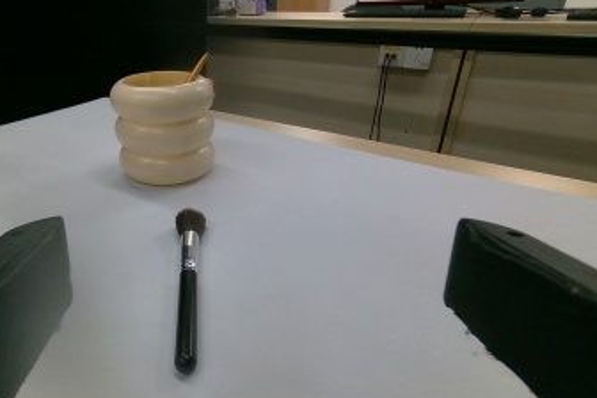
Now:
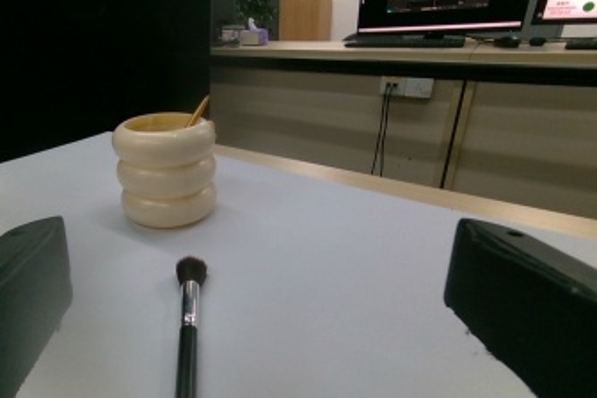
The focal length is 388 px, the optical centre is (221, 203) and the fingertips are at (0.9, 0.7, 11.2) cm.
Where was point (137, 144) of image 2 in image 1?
[136, 100]
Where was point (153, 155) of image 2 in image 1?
[151, 110]
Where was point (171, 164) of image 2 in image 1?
[169, 120]
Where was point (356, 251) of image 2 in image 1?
[353, 205]
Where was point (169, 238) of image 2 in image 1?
[168, 195]
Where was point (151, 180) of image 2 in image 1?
[150, 136]
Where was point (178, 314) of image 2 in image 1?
[179, 261]
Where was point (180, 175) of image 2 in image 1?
[178, 131]
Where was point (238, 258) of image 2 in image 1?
[237, 212]
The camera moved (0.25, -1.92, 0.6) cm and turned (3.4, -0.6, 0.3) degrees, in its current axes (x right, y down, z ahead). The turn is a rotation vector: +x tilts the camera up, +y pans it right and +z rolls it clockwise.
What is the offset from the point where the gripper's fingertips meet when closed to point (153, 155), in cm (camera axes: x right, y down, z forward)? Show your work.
Same point in image 1: (151, 110)
Lens distortion: small
Corrected for the turn = (151, 110) rotated by (-3.4, 0.6, -0.3) degrees = (156, 135)
Disparity in y = 135 − 155 = -20 px
Pixels from centre = 135 − 203 = -68 px
Depth = (focal length × move down − pixels from centre × move ahead) ÷ disparity = (388 × (-1.92) − (-68) × 0.6) ÷ (-20) = (-744.96 − (-40.8)) ÷ (-20) = -704.16 ÷ (-20) = 35.2 cm
Right of the camera = (x − centre x) × depth ÷ focal length = (153 − 221) × 35.2 ÷ 388 = -6.2 cm
Down from the camera = (y − centre y) × depth ÷ focal length = (155 − 203) × 35.2 ÷ 388 = -4.4 cm
From the fingertips = (right, down, depth) − fingertips = (-6.2, -4.4, 35.2) − (0.9, 0.7, 11.2) = (-7.1, -5.1, 24.0) cm
If I closed now, would that point be between the fingertips? no
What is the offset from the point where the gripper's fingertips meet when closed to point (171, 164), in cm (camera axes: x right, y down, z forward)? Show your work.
Same point in image 1: (169, 120)
Lens distortion: small
Corrected for the turn = (169, 120) rotated by (-3.4, 0.6, -0.3) degrees = (173, 144)
Disparity in y = 144 − 164 = -20 px
Pixels from centre = 144 − 203 = -59 px
Depth = (focal length × move down − pixels from centre × move ahead) ÷ disparity = (388 × (-1.92) − (-59) × 0.6) ÷ (-20) = (-744.96 − (-35.4)) ÷ (-20) = -709.56 ÷ (-20) = 35.5 cm
Right of the camera = (x − centre x) × depth ÷ focal length = (171 − 221) × 35.5 ÷ 388 = -4.6 cm
Down from the camera = (y − centre y) × depth ÷ focal length = (164 − 203) × 35.5 ÷ 388 = -3.6 cm
From the fingertips = (right, down, depth) − fingertips = (-4.6, -3.6, 35.5) − (0.9, 0.7, 11.2) = (-5.5, -4.3, 24.3) cm
If I closed now, would that point be between the fingertips? no
